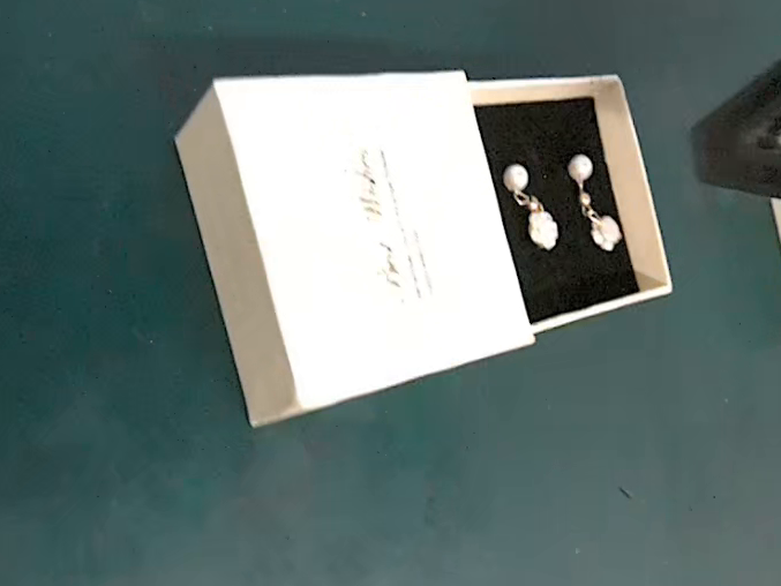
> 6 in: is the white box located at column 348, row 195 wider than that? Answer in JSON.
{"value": false}
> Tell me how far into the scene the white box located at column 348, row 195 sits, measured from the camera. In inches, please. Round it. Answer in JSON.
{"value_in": 8}
